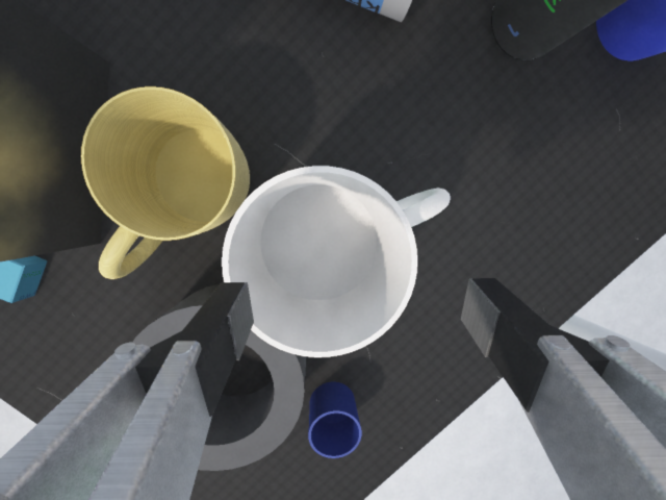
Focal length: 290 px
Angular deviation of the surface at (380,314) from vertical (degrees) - 0 deg
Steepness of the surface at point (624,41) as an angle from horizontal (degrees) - 84 deg
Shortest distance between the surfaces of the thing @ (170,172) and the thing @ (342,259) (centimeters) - 1.0 cm
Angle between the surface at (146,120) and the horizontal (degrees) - 86 deg
